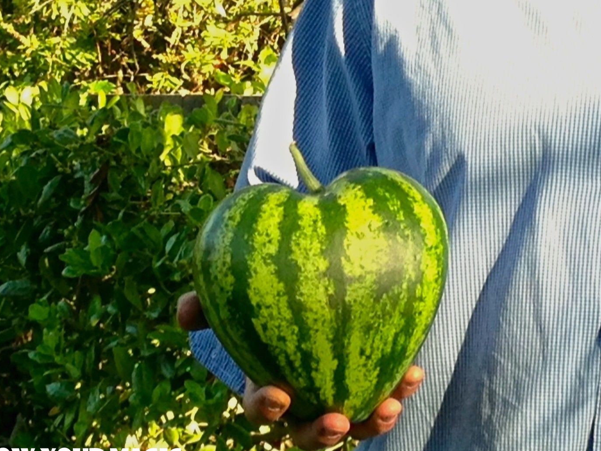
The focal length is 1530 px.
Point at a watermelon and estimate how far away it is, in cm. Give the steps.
Pixel: (325, 285)
Endpoints: (218, 338), (444, 225)
Size in the image = √((444 - 218)² + (338 - 225)²) = 253 px
True size ≈ 15.4 cm
Depth = focal length × true size / size in the image = 1530 × 15.4 / 253 = 93.1 cm
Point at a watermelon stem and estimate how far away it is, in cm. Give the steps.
Pixel: (305, 171)
Endpoints: (290, 144), (317, 192)
Size in the image = √((317 - 290)² + (192 - 144)²) = 55 px
True size ≈ 3.5 cm
Depth = focal length × true size / size in the image = 1530 × 3.5 / 55 = 97.4 cm
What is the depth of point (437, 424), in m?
1.061
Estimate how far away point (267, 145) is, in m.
1.113
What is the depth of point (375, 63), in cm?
107.7
